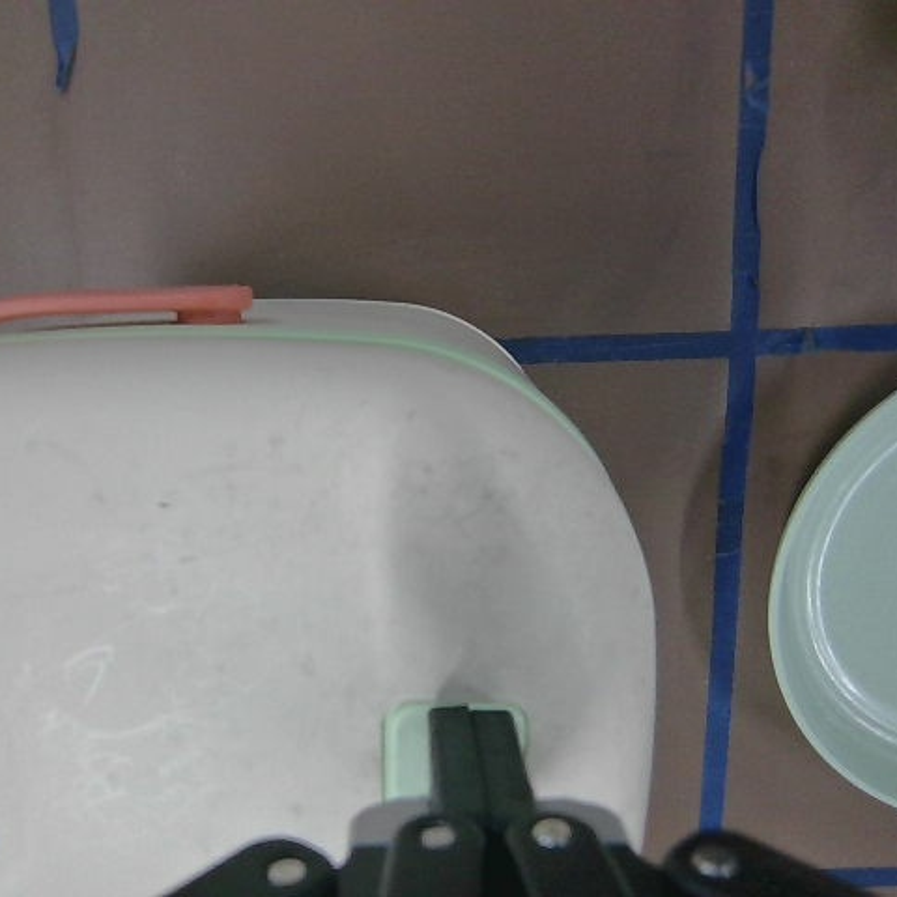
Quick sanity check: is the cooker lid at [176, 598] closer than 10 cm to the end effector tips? Yes.
